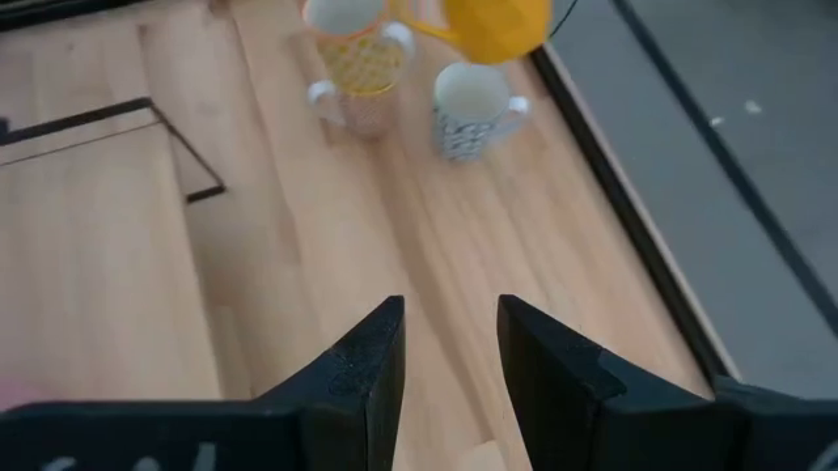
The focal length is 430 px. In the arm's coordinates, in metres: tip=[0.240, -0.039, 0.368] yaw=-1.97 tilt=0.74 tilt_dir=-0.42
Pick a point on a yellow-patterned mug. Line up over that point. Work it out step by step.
Yellow-patterned mug: at (364, 43)
Spot straight below the gripper: (420, 387)
Gap right in the image ≈ -0.058 m
Gap up in the image ≈ 0.300 m
Image right, in the arm's axes = (cos(yaw), sin(yaw)) = (cos(-1.97), sin(-1.97)) = (-0.389, -0.921)
Image up, in the arm's axes = (-sin(yaw), cos(yaw)) = (0.921, -0.389)
Move = gap right × image right + gap up × image up = -0.058 × (-0.389, -0.921) + 0.300 × (0.921, -0.389) = (0.299, -0.063) m
Goal = tip + move = (0.240, -0.039) + (0.299, -0.063) = (0.539, -0.102) m
Distance to move = √(0.299² + (-0.063)²) = 0.306 m
Lined up before the move (within 0.02 m)? 0.306 ≥ 0.02, so no
